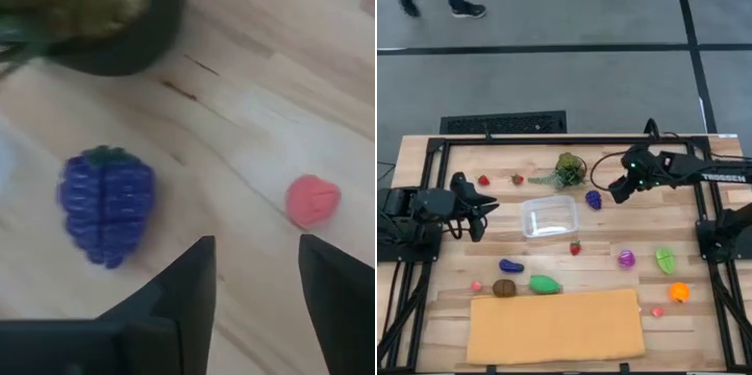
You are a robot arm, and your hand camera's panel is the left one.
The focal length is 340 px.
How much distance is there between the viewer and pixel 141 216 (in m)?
0.18

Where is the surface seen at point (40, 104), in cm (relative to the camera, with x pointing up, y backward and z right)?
(5.6, -24.2, -9.9)

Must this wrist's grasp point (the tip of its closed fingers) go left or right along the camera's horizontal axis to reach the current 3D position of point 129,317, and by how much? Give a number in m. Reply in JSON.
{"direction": "left", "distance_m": 0.033}

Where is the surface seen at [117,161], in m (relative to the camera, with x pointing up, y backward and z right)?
(0.013, -0.173, -0.034)

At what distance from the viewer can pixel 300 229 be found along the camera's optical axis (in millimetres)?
178

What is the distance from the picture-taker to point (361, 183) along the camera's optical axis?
0.17 m

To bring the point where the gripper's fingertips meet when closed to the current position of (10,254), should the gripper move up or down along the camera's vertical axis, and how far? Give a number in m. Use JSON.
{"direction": "down", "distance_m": 0.023}

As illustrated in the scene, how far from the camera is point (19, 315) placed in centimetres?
21.9

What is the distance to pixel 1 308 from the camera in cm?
22.3

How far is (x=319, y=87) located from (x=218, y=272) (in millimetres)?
120

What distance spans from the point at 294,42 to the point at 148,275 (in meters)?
0.16

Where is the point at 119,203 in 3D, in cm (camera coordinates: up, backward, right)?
(-0.8, -16.9, -3.2)

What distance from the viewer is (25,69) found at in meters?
0.25

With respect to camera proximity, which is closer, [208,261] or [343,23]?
[208,261]

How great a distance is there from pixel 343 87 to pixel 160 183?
0.12 m

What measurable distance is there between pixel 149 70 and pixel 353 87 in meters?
0.13

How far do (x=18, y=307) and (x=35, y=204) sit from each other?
0.06 meters

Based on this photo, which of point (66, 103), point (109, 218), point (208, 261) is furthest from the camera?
point (66, 103)

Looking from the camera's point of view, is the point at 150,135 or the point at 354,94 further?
the point at 150,135

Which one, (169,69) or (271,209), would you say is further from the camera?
(169,69)

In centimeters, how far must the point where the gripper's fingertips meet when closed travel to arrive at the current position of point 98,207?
8.8

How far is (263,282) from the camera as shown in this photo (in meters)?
0.18

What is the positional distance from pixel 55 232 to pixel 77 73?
107 millimetres

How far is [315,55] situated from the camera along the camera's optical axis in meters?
0.19

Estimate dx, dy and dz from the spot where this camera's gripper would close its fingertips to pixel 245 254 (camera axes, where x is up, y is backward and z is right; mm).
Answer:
(-18, -78, 9)

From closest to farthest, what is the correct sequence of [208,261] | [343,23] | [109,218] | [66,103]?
1. [208,261]
2. [109,218]
3. [343,23]
4. [66,103]

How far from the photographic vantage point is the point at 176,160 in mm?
206
